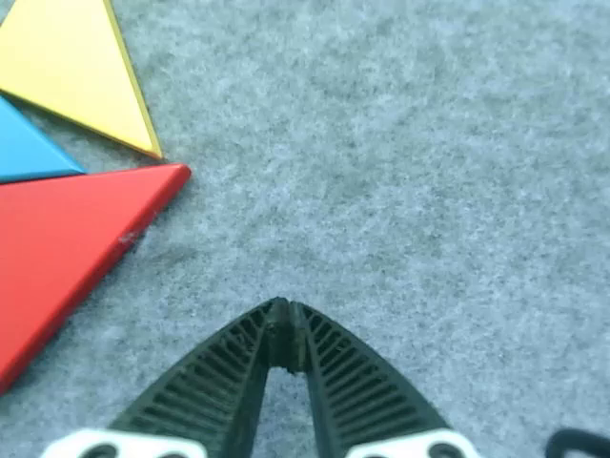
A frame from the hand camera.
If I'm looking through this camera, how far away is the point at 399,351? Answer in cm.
13.1

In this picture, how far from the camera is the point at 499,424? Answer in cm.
12.6

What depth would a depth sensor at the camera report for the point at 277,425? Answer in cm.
12.9

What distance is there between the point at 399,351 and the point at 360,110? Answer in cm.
7.8

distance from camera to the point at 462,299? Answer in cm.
13.3

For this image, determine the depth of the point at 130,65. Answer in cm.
14.3

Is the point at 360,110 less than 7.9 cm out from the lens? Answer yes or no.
no

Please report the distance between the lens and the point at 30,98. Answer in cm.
13.8

